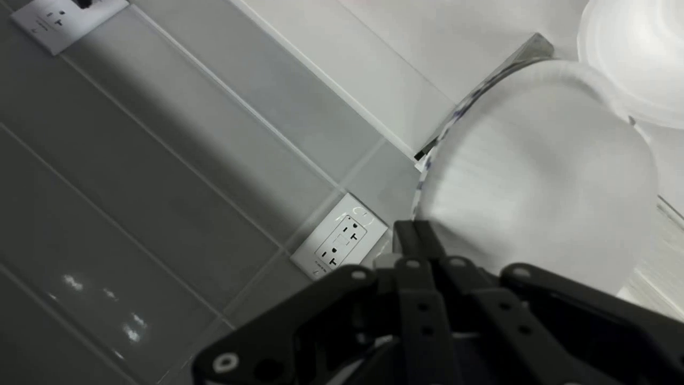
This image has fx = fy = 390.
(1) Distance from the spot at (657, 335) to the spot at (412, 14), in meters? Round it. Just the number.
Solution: 0.47
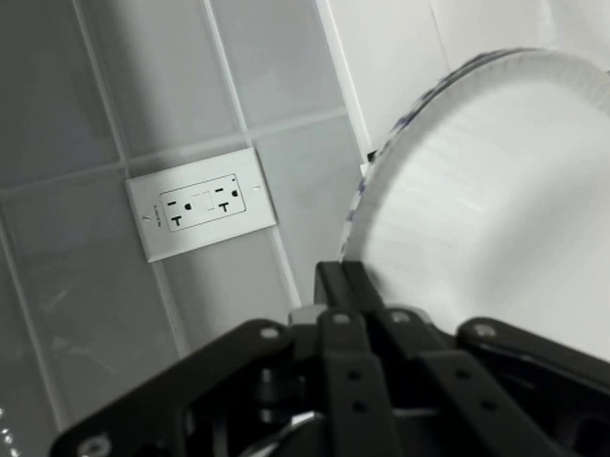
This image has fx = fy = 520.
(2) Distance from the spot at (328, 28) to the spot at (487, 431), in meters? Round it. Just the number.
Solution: 0.44
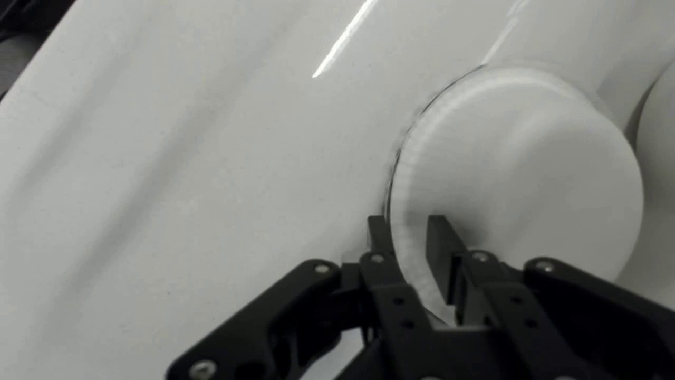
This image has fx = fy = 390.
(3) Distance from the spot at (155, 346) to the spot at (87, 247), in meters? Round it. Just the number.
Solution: 0.05
